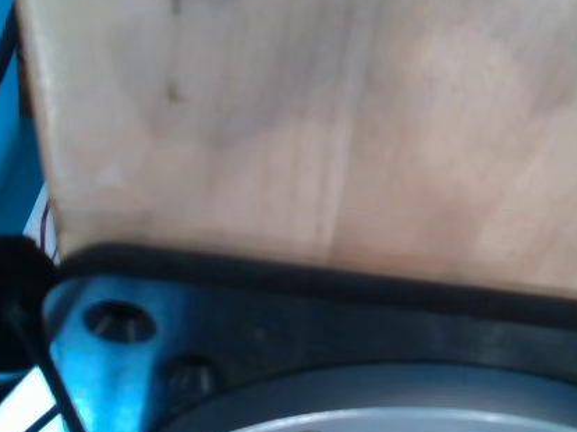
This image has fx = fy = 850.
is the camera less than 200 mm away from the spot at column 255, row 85 yes
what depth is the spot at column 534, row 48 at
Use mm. 107 mm
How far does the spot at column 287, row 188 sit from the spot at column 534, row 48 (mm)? 42 mm
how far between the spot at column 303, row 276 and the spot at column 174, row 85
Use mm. 41 mm
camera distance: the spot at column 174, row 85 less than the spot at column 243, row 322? yes
